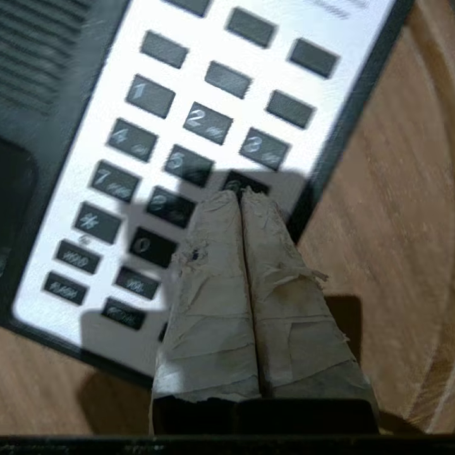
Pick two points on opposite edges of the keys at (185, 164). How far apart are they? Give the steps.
True size: about 1.4 cm
Edge pixels: (169, 157), (208, 175)
Size in the image = sqrt((208 - 169)^2 + (175 - 157)^2) = 43 px
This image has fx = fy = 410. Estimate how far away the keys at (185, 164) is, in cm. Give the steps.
Distance from the camera = focal length * true size / size in the image = 410 * 1.4 / 43 = 13.3 cm
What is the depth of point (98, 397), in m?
0.178
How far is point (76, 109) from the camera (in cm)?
13.3
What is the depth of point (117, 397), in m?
0.179
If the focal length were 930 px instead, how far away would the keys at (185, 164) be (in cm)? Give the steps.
Distance from the camera = focal length * true size / size in the image = 930 * 1.4 / 43 = 30.3 cm
